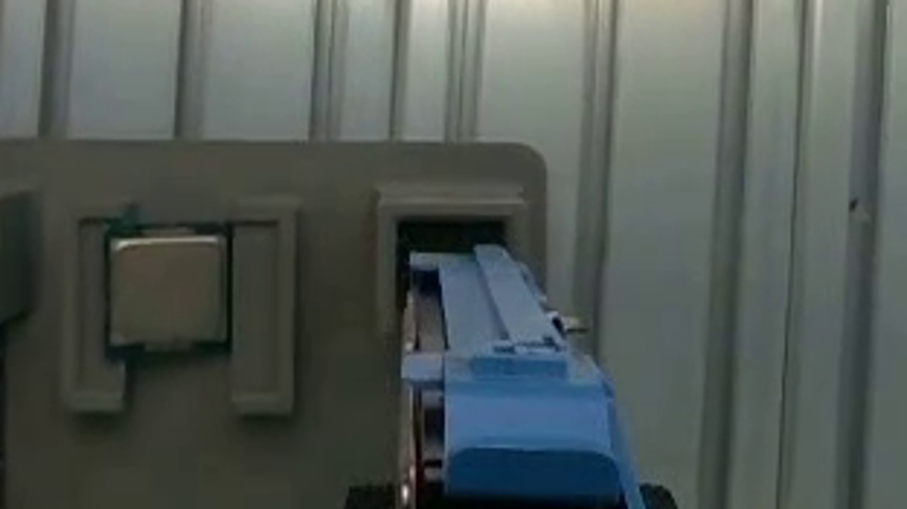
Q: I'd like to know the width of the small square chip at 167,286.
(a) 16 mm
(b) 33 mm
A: (b) 33 mm
